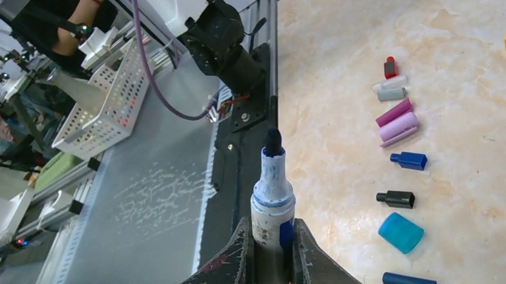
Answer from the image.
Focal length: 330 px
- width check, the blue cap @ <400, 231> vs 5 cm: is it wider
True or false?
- False
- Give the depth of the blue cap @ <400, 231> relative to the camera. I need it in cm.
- I'd estimate 28 cm.
